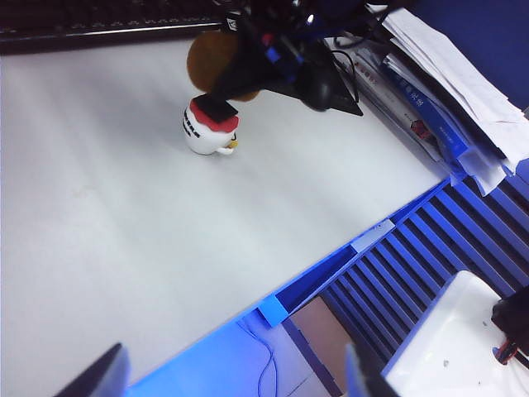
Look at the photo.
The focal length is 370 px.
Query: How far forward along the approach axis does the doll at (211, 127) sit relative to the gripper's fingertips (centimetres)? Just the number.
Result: 28.8
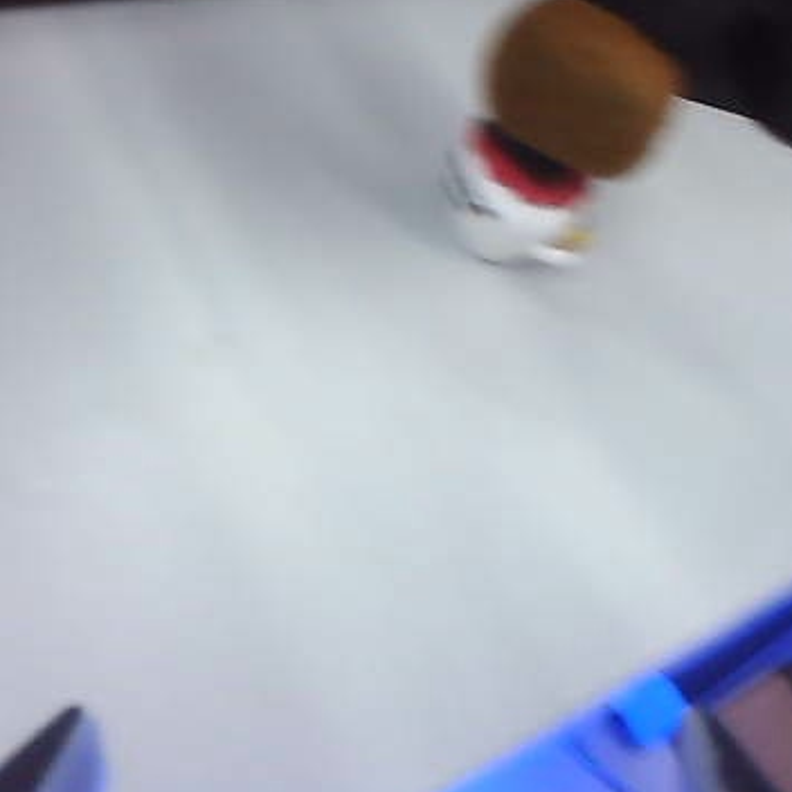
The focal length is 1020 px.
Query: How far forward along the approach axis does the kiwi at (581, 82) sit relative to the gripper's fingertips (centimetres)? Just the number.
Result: 27.6
